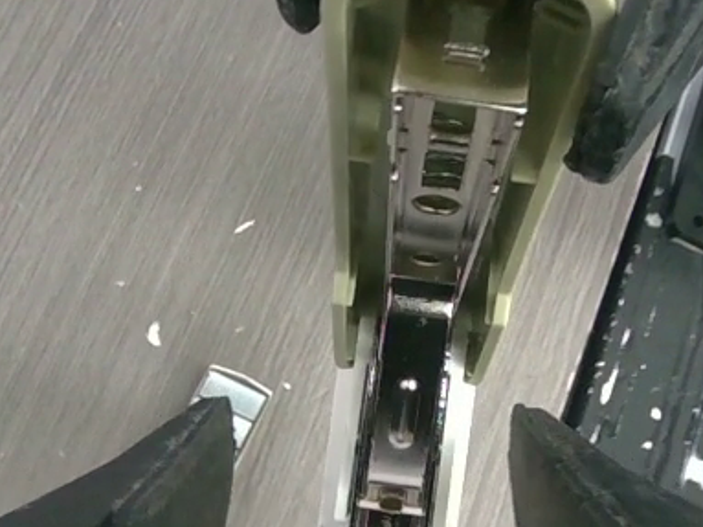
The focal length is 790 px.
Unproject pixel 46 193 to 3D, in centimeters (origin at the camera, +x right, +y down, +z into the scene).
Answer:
(-13.6, -3.1, 36.2)

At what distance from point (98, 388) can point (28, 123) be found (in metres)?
0.124

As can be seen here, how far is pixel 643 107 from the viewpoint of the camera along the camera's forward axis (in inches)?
3.06

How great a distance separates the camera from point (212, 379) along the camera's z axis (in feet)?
1.132

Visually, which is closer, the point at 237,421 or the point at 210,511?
the point at 210,511

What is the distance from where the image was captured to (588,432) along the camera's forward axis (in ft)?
1.250

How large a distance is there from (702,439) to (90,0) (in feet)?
1.206

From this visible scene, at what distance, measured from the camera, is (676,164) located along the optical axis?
42.5cm

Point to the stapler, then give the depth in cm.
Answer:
(397, 478), 13.6 cm

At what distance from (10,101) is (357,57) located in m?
0.325

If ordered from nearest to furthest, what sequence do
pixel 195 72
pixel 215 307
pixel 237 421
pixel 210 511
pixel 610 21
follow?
1. pixel 610 21
2. pixel 210 511
3. pixel 237 421
4. pixel 215 307
5. pixel 195 72

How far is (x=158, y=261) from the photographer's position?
0.364 meters

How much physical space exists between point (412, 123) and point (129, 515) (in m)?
0.055

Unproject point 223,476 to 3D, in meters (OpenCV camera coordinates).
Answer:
(-0.022, 0.037, 0.136)

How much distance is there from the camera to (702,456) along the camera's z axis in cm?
38.6

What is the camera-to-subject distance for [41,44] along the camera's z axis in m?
0.377

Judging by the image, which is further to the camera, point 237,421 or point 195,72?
point 195,72

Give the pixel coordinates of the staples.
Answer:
(239,386)

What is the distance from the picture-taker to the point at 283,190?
15.05 inches
